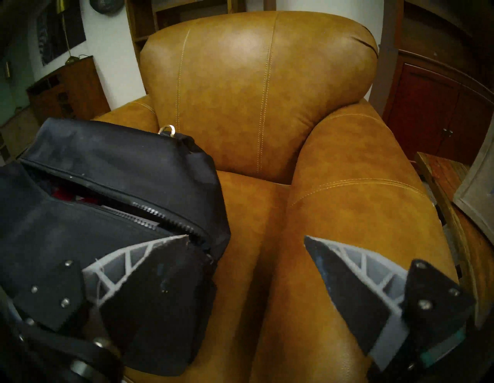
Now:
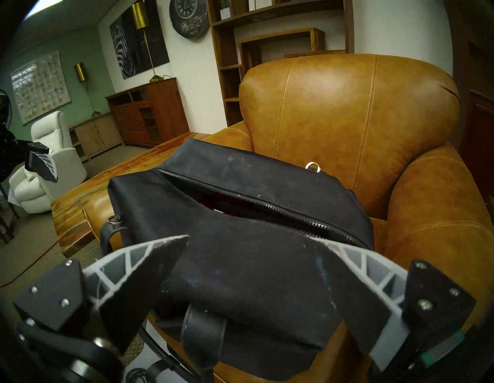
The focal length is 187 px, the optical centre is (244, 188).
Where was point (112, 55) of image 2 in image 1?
[35, 45]
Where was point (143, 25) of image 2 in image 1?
[62, 9]
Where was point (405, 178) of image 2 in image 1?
[309, 140]
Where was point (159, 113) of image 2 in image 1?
[75, 96]
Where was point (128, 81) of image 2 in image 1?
[46, 68]
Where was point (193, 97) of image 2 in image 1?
[111, 74]
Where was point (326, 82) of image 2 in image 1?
[224, 42]
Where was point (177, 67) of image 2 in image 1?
[93, 45]
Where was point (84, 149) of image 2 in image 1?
[9, 150]
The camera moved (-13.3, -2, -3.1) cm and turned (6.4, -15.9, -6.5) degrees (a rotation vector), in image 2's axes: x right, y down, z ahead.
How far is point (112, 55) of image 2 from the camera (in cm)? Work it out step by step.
Same point in image 1: (35, 45)
Lens distortion: too large to triangulate
Depth by eye ~ 288.7 cm
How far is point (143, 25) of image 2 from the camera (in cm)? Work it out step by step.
Same point in image 1: (62, 9)
Lens distortion: too large to triangulate
Depth by eye ~ 178.1 cm
